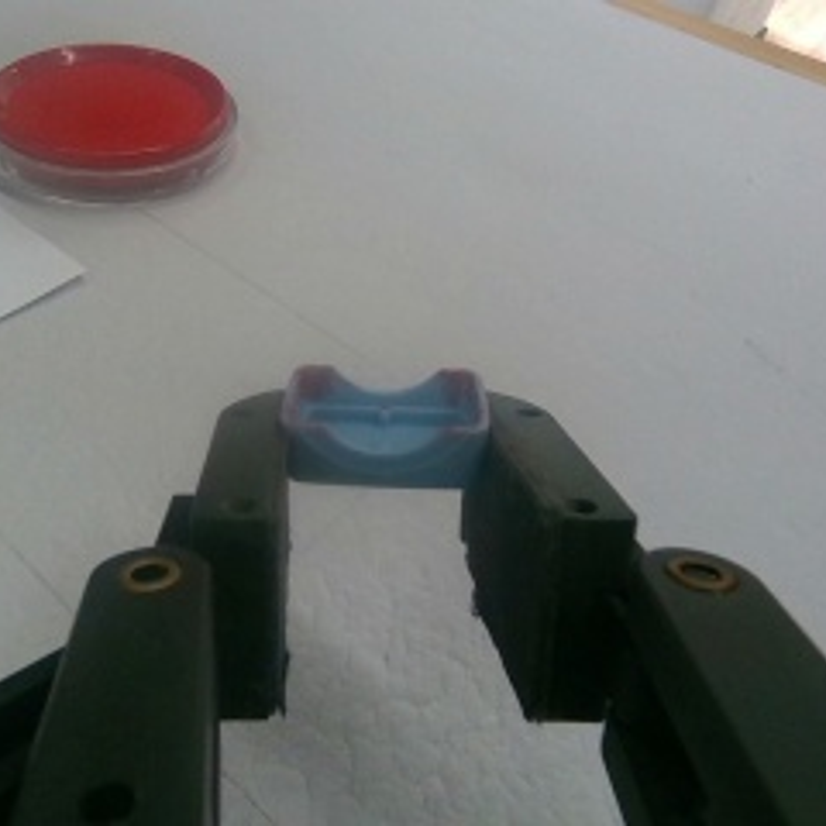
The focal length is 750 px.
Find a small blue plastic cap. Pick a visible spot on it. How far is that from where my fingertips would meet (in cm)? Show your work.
Where the fingertips would meet: pixel (370, 469), depth ≈ 11.2 cm
Small blue plastic cap: pixel (387, 438), depth ≈ 8.1 cm
Ahead = object depth - fingertip depth = 8.1 - 11.2 = -3.1 cm
Right of the fingertips ≈ -0.1 cm
Down from the fingertips ≈ -0.6 cm
Distance = √(ahead² + right² + down²) = √((-3.1)² + (-0.1)² + (-0.6)²) = 3.2 cm
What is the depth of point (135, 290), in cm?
19.6
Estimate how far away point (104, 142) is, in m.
0.22
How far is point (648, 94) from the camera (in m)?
0.31
